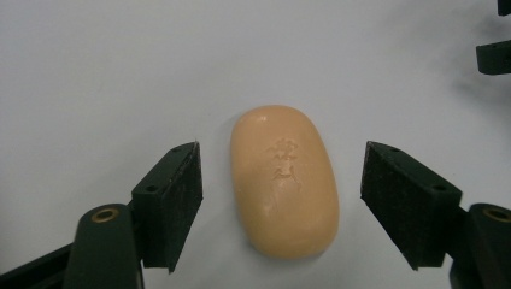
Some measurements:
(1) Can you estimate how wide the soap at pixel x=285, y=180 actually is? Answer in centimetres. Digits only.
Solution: 5.6
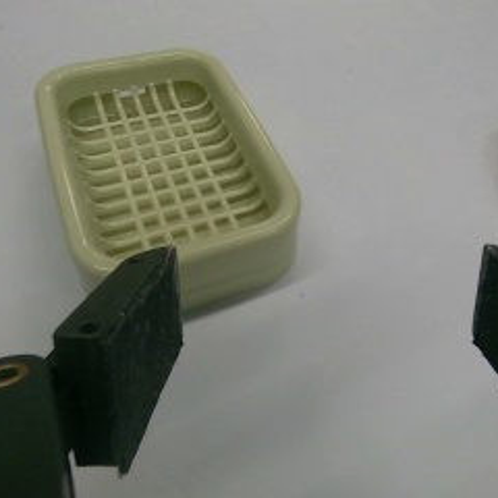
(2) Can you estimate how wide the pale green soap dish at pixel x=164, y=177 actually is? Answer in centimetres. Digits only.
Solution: 8.3
